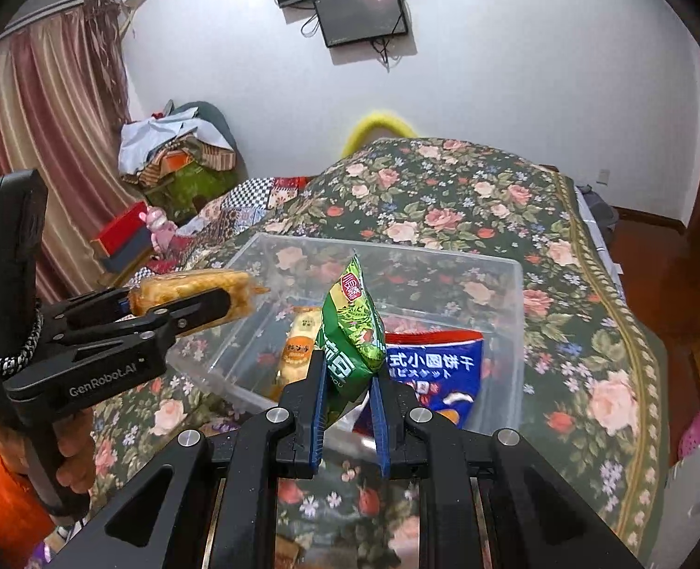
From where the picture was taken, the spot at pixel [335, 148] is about 1.46 meters away.
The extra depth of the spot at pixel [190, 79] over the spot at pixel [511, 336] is 1.09 meters.
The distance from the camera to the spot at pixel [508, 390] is 0.14 meters.
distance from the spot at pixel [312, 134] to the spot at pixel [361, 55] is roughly 0.53 meters
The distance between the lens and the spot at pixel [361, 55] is 1.05 meters.
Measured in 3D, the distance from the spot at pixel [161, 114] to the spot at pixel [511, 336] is 2.20 meters.
